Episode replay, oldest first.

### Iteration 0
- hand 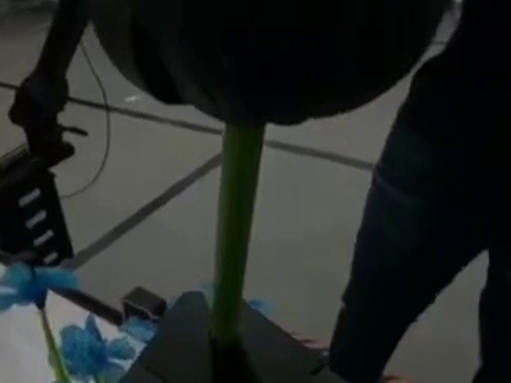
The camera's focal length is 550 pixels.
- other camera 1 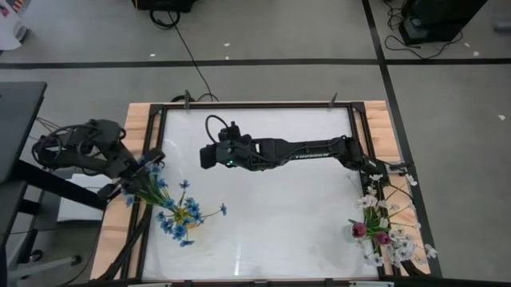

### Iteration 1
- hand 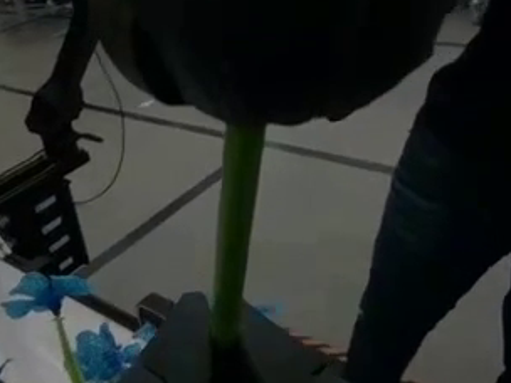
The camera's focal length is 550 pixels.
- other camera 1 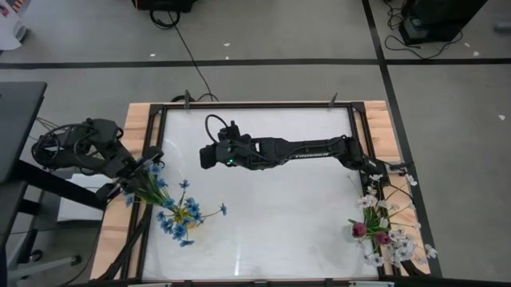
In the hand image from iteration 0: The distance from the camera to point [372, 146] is 2.7 m.
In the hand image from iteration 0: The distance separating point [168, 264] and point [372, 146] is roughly 1.2 m.
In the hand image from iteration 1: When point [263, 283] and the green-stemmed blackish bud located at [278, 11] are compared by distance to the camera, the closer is the green-stemmed blackish bud located at [278, 11].
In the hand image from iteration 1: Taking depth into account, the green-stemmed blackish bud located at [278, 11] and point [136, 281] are 2.0 m apart.
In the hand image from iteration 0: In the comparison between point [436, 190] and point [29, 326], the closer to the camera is point [29, 326].
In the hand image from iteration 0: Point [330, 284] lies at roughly 1.9 m from the camera.
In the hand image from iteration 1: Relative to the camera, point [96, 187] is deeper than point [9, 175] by 1.7 m.
